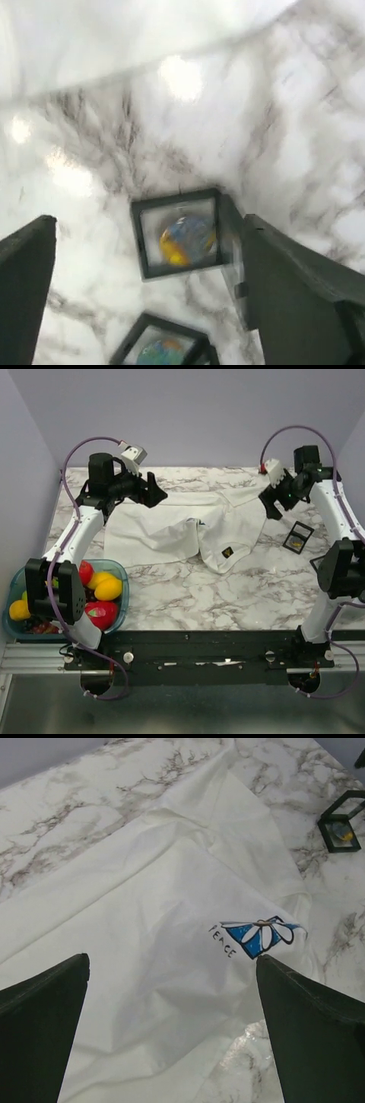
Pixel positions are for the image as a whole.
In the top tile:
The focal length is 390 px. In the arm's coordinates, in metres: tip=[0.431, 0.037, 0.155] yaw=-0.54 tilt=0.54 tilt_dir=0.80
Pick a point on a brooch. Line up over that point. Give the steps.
Brooch: at (185, 239)
Going straight down, the gripper lands at: (127, 136)
Gap right in the picture ~ 0.043 m
Gap up in the picture ~ -0.085 m
Picture right, in the arm's axes = (cos(yaw), sin(yaw)) = (cos(-0.54), sin(-0.54)) = (0.858, -0.514)
Picture up, in the arm's axes = (-sin(yaw), cos(yaw)) = (0.514, 0.858)
Move = gap right * picture right + gap up * picture up = 0.043 * (0.858, -0.514) + (-0.085) * (0.514, 0.858) = (-0.007, -0.095) m
Goal = tip + move = (0.431, 0.037) + (-0.007, -0.095) = (0.424, -0.058) m
Distance to move = sqrt((-0.007)**2 + (-0.095)**2) = 0.095 m
Lined up before moving (within 0.02 m)? 0.095 >= 0.02, so no
